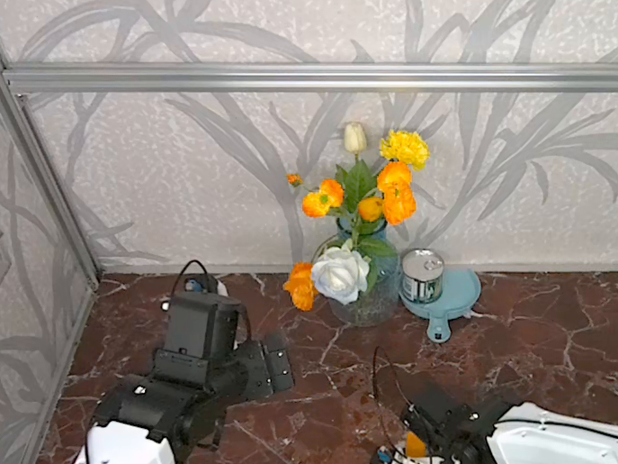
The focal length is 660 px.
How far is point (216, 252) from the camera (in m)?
1.244
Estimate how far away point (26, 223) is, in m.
1.068
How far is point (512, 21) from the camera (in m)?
0.924
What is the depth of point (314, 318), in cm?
117.4
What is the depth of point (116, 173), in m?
1.113
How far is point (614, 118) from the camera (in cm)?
104.5
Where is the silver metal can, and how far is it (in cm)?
(422, 266), 116.3 cm
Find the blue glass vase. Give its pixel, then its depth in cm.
(360, 237), 100.9 cm
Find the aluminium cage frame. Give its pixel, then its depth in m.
(30, 79), 0.951 m
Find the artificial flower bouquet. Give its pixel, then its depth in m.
(377, 187), 0.786 m
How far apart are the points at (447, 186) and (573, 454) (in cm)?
65.9
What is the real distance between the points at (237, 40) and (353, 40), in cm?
16.5
